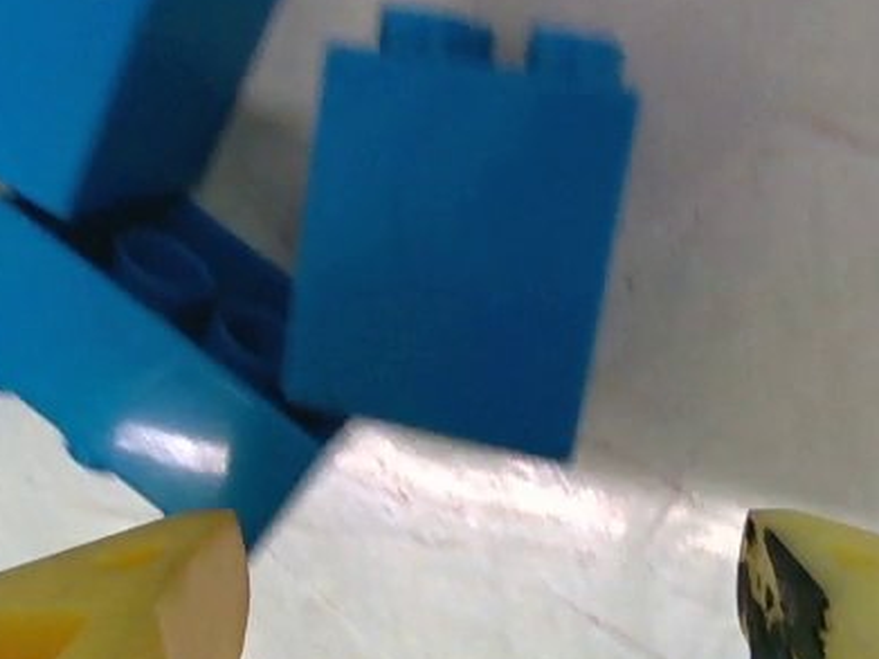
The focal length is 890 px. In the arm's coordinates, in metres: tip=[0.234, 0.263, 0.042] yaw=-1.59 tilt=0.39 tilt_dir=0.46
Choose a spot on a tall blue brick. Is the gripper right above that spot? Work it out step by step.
Tall blue brick: at (131, 322)
Spot straight below the gripper: (531, 449)
Gap right in the image ≈ -0.040 m
Gap up in the image ≈ 0.024 m
Image right, in the arm's axes = (cos(yaw), sin(yaw)) = (cos(-1.59), sin(-1.59)) = (-0.019, -1.000)
Image up, in the arm's axes = (-sin(yaw), cos(yaw)) = (1.000, -0.019)
Move = gap right × image right + gap up × image up = -0.040 × (-0.019, -1.000) + 0.024 × (1.000, -0.019) = (0.025, 0.040) m
Goal = tip + move = (0.234, 0.263) + (0.025, 0.040) = (0.259, 0.303) m
Length of the move = √(0.025² + 0.040²) = 0.047 m
Lined up (within 0.02 m)? 0.047 ≥ 0.02, so no
